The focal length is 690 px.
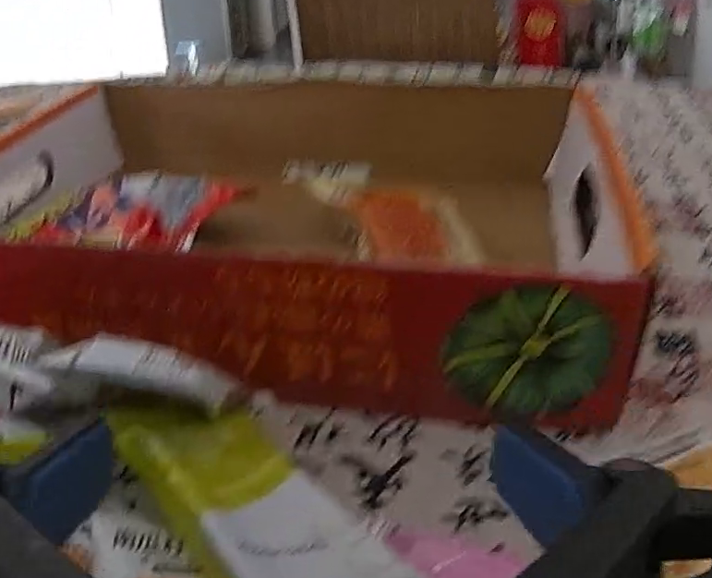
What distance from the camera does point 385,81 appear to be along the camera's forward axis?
40.4 cm

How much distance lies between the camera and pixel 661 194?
0.415 metres

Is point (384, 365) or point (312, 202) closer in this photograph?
point (384, 365)

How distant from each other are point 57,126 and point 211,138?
0.104 meters

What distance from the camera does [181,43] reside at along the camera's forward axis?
9.360ft

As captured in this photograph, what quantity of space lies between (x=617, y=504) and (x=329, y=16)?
117.9cm

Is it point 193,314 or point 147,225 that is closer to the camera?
point 193,314

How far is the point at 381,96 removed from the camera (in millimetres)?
410

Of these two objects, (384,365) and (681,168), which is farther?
(681,168)

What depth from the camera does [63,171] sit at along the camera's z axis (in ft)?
1.324

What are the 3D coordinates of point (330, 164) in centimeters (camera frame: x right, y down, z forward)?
(-1.7, -8.1, 44.4)

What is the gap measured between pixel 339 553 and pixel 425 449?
71mm

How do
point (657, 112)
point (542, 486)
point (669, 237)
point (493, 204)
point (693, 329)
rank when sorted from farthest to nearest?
1. point (657, 112)
2. point (493, 204)
3. point (669, 237)
4. point (693, 329)
5. point (542, 486)

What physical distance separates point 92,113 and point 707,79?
5.747 ft

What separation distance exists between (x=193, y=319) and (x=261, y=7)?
154.81 inches

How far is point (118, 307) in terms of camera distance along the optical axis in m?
0.246

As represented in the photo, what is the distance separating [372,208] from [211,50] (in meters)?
3.157

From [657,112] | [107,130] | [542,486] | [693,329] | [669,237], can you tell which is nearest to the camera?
[542,486]

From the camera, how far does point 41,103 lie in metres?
0.665

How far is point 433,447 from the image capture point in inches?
9.44

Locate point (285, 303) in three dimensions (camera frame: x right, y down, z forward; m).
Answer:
(-0.023, 0.005, 0.229)

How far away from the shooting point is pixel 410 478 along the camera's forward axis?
22.8cm

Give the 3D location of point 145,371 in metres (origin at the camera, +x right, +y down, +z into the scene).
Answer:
(-0.066, 0.026, 0.209)
